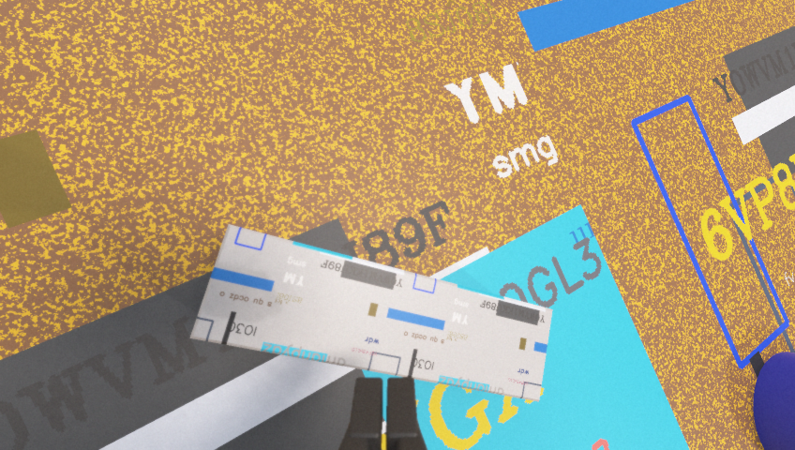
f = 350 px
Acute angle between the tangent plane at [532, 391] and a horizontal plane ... 0 degrees
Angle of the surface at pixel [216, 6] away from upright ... 90 degrees
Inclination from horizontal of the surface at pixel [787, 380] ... 90 degrees
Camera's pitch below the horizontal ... 72 degrees
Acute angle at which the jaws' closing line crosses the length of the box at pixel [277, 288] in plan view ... 14 degrees
